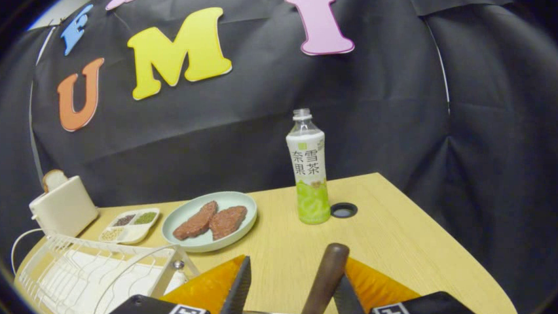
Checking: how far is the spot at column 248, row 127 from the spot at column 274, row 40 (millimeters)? 315 mm
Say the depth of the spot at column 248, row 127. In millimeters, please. 595 mm
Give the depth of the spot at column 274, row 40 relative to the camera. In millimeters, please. 535 mm
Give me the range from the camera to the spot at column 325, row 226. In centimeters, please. 32.5 cm
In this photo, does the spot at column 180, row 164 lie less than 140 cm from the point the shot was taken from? Yes
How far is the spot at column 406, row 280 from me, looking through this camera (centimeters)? 16.6 cm
